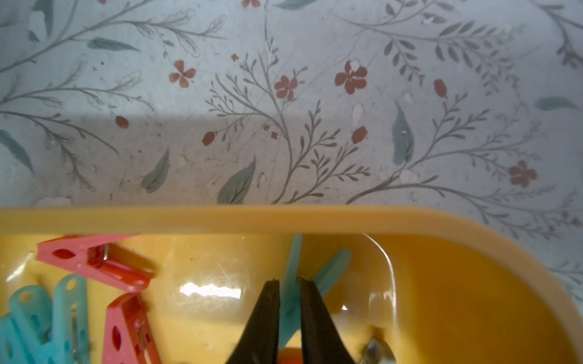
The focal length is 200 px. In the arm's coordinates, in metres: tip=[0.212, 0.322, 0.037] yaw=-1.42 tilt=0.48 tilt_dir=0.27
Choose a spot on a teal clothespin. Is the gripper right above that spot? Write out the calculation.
Teal clothespin: at (292, 252)
Where the gripper would land: (291, 281)
Gap right in the image ≈ 0.000 m
Gap up in the image ≈ 0.013 m
Image right, in the arm's axes = (cos(yaw), sin(yaw)) = (cos(-1.42), sin(-1.42)) = (0.150, -0.989)
Image up, in the arm's axes = (-sin(yaw), cos(yaw)) = (0.989, 0.150)
Move = gap right × image right + gap up × image up = 0.000 × (0.150, -0.989) + 0.013 × (0.989, 0.150) = (0.013, 0.002) m
New position = tip + move = (0.212, 0.322) + (0.013, 0.002) = (0.225, 0.324) m
Length of the move = √(0.013² + 0.002²) = 0.013 m
Lined up (within 0.02 m)? 0.013 < 0.02, so yes
